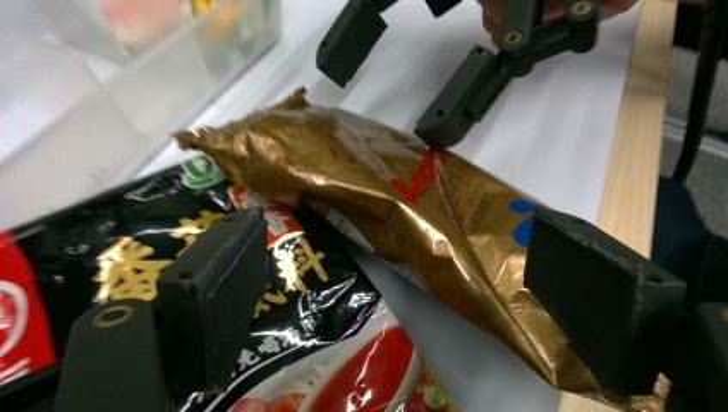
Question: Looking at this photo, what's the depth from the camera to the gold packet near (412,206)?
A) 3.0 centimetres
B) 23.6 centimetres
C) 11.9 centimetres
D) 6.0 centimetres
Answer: C)

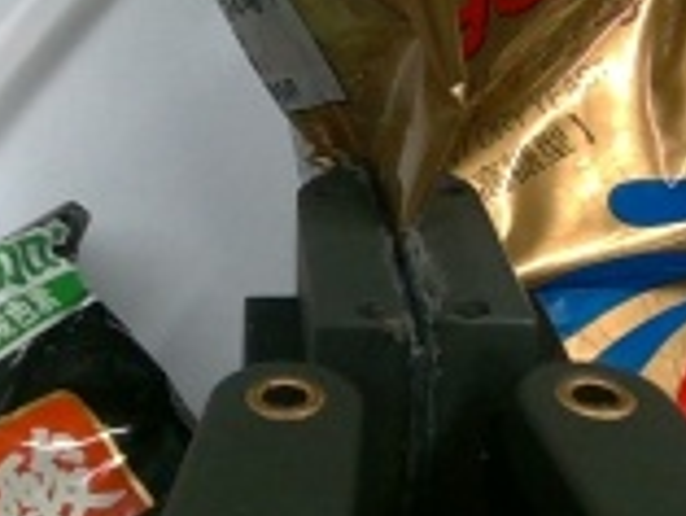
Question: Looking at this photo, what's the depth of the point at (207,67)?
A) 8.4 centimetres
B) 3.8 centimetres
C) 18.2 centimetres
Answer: C)

